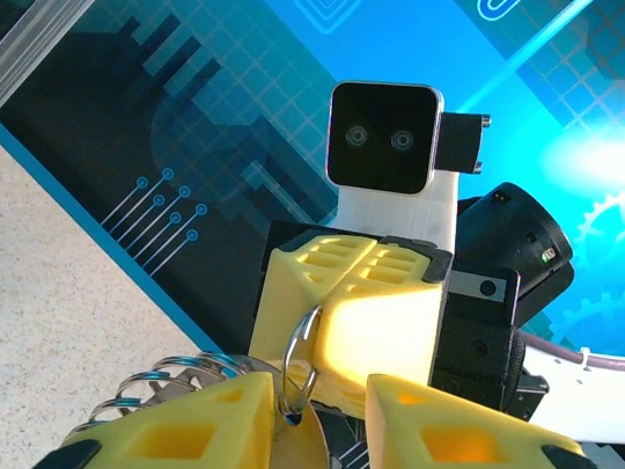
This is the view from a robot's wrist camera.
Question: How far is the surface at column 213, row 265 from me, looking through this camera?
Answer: approximately 704 millimeters

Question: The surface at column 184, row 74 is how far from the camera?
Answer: approximately 661 millimeters

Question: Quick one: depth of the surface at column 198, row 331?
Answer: approximately 704 millimeters

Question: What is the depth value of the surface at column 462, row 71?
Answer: approximately 629 millimeters

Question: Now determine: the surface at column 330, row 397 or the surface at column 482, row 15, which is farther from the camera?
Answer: the surface at column 482, row 15

